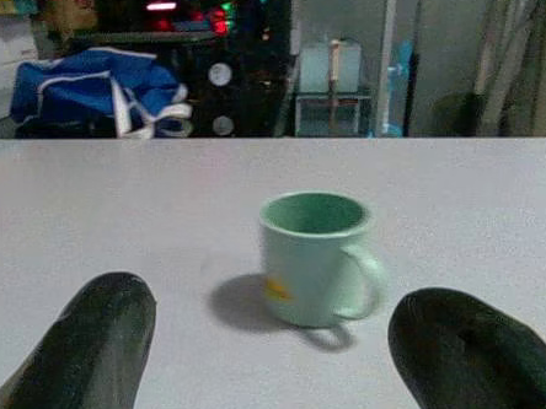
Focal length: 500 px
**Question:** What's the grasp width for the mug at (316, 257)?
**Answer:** Approximately 7.9 centimeters.

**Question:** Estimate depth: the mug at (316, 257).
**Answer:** It's about 33.2 centimeters away.

